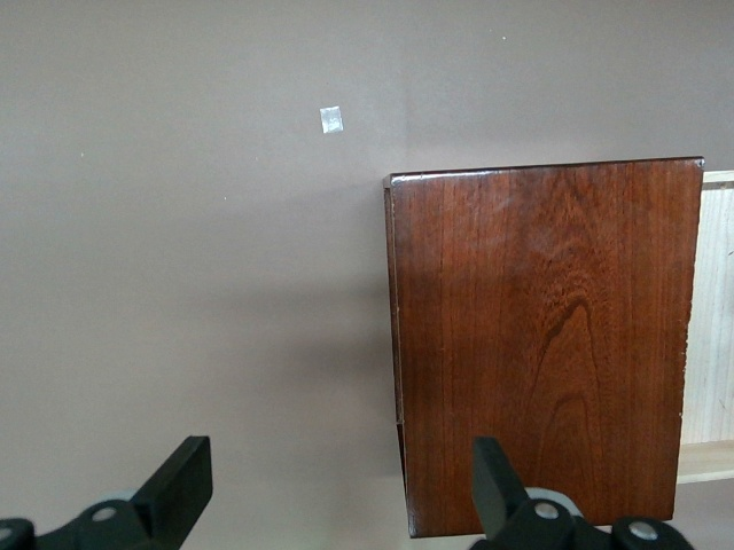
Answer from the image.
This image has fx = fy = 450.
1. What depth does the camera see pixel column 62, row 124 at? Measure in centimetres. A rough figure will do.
54
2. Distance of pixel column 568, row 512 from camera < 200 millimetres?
yes
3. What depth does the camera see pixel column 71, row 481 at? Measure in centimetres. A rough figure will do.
63
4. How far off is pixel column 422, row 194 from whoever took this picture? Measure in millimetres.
357
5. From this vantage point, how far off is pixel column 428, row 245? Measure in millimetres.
366
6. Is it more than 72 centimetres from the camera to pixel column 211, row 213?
no
